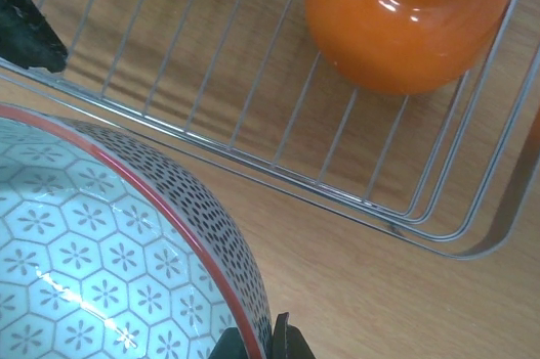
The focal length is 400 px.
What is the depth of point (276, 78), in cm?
27.7
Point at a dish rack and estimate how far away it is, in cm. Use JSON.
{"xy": [202, 61], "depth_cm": 28.0}
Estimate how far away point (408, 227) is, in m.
0.270
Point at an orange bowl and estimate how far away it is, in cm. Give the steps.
Position in the image: (400, 28)
Opposite edges: (309, 29), (496, 29)
Size in the image = 496 - 309 = 187 px
Real size ~ 10.1 cm
Depth = focal length * real size / size in the image = 400 * 10.1 / 187 = 21.6 cm
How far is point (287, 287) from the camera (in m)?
0.273
